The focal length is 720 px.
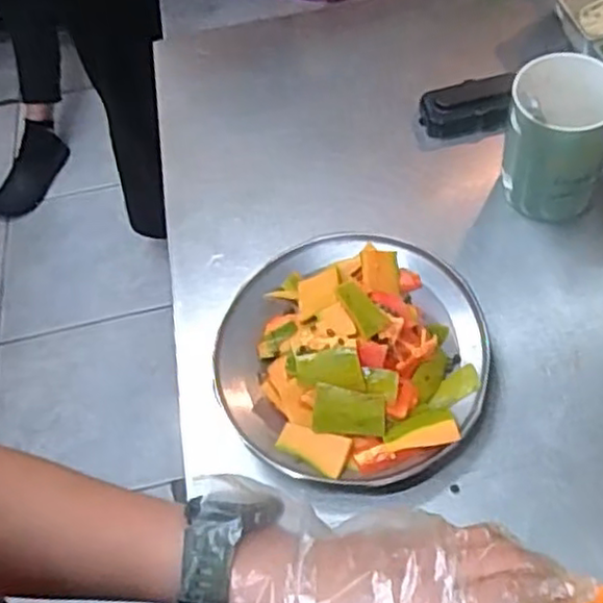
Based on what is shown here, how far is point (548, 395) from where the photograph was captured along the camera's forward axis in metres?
0.529

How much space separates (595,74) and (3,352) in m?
1.379

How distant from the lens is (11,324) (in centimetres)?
164.0

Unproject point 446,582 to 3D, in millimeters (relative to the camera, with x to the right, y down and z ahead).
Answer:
(73, 140, 362)

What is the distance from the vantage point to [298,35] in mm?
782

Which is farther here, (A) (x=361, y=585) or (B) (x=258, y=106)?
(B) (x=258, y=106)

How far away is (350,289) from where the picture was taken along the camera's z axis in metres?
0.512

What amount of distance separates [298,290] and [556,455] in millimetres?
230

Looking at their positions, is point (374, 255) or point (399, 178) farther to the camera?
point (399, 178)

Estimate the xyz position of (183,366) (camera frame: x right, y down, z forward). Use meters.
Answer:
(-0.094, 0.052, 0.605)

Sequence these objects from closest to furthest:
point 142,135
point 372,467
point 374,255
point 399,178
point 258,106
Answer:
1. point 372,467
2. point 374,255
3. point 399,178
4. point 258,106
5. point 142,135

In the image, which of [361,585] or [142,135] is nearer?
[361,585]

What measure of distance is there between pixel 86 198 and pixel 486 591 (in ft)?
5.238

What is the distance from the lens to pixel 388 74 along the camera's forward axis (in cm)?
71.7

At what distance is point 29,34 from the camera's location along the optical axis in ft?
6.468

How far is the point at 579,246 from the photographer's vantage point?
586mm

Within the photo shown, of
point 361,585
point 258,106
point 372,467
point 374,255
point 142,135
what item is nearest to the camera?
point 361,585

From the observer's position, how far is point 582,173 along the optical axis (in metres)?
0.545

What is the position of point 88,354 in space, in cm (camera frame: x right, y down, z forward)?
(-44.1, 10.7, 156.9)

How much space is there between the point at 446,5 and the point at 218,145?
1.014 feet

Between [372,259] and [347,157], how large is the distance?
13.8 centimetres

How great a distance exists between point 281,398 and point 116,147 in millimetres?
1307

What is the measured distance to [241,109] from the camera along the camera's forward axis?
0.718m
